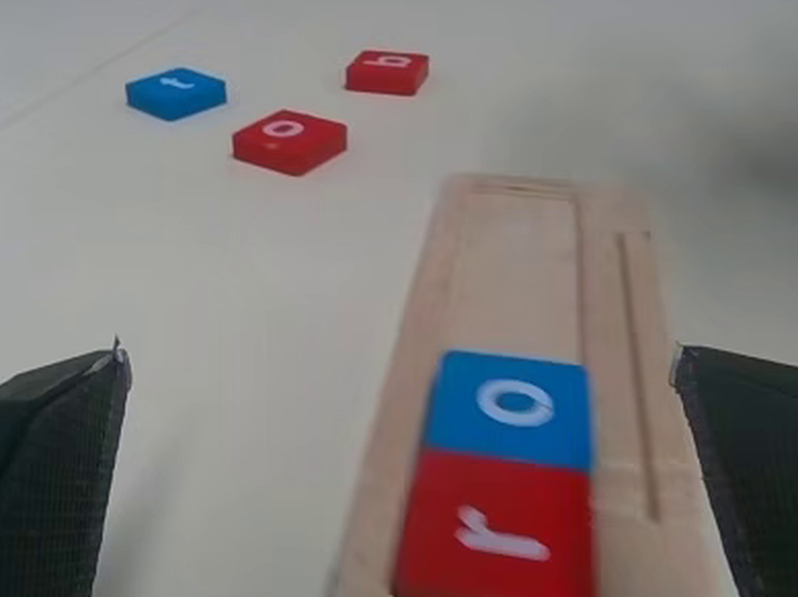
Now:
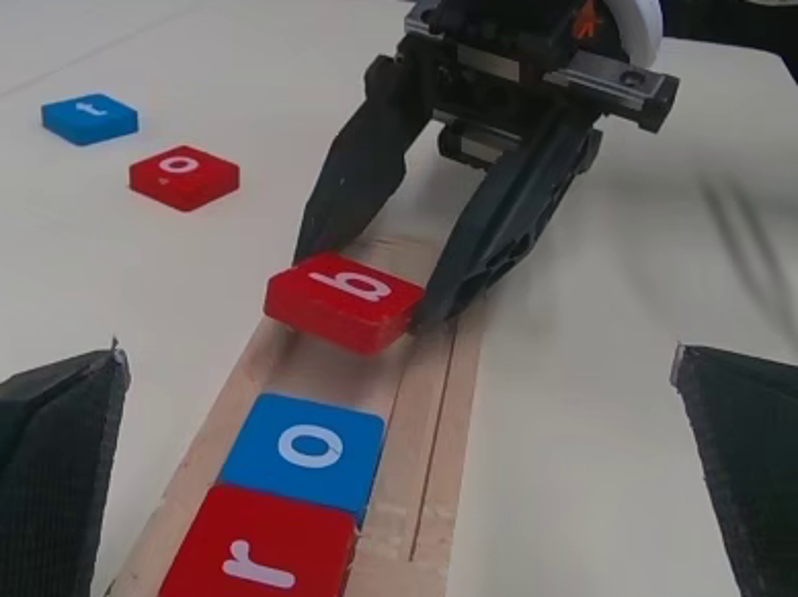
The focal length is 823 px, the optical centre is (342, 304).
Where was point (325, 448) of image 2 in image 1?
[531, 403]
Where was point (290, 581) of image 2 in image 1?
[543, 552]
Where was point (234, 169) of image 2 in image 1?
[342, 128]
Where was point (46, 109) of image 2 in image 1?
[130, 87]
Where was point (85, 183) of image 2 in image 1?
[182, 159]
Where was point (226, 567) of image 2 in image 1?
[466, 540]
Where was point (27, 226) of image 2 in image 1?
[138, 204]
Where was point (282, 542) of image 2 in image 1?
[518, 509]
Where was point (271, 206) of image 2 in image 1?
[387, 163]
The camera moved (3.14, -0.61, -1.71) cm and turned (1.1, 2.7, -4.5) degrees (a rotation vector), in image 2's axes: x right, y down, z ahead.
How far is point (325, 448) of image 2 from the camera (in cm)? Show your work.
In image 1: (531, 403)
Lens distortion: small
Without the rotation = (531, 403) rotated by (-1.1, -2.7, 4.5) degrees = (482, 431)
Shift in x = 482 - 325 = 157 px
Pixels from centre = 482 - 342 = 140 px
Depth = (focal length · move right - pixels from centre · move ahead) / shift = (823 · 3.14 - 140 · (-1.71)) / 157 = (2584.22 - (-239.4)) / 157 = 2823.62 / 157 = 18.0 cm
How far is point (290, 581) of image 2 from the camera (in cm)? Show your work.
In image 1: (543, 552)
Lens distortion: small
Without the rotation = (543, 552) rotated by (-1.1, -2.7, 4.5) degrees = (483, 580)
Shift in x = 483 - 290 = 193 px
Pixels from centre = 483 - 342 = 141 px
Depth = (focal length · move right - pixels from centre · move ahead) / shift = (823 · 3.14 - 141 · (-1.71)) / 193 = (2584.22 - (-241.11)) / 193 = 2825.33 / 193 = 14.6 cm
